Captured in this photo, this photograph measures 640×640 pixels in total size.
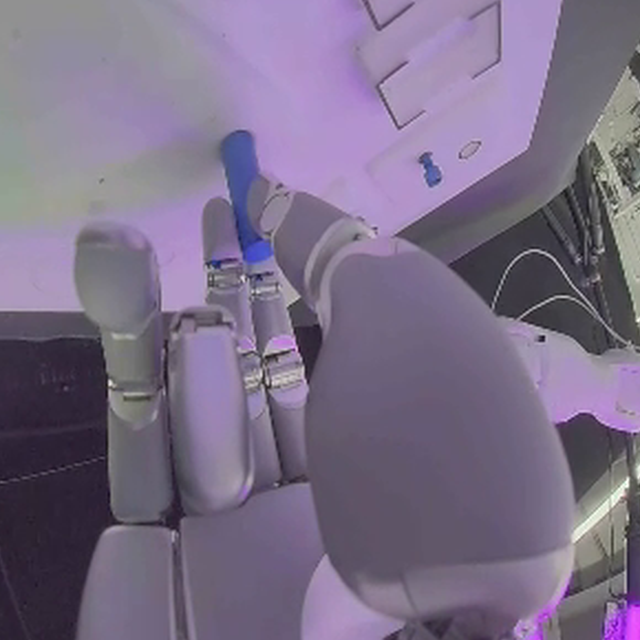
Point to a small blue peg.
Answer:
[243, 197]

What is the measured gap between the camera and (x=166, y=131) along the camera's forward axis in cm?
11.6

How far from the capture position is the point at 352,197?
23.2 cm

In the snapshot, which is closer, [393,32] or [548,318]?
[393,32]

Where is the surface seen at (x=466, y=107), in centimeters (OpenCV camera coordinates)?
(10.3, -12.0, 17.3)

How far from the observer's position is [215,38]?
89 millimetres

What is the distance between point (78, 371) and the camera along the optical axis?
2.019ft

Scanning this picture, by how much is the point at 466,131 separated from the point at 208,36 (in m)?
0.20

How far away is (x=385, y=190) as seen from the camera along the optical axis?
0.795 feet

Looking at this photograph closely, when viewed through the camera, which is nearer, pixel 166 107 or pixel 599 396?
pixel 166 107

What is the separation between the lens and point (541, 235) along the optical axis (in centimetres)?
60.5

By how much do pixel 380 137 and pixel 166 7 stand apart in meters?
0.14

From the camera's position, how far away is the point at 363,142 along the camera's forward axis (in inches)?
6.96

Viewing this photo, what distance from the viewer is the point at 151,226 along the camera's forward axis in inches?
6.56

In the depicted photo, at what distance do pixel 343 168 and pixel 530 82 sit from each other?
164 millimetres

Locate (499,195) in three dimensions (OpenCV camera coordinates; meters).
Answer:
(0.269, -0.149, 0.383)

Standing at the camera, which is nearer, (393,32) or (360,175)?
(393,32)

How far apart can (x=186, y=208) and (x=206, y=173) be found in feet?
0.09
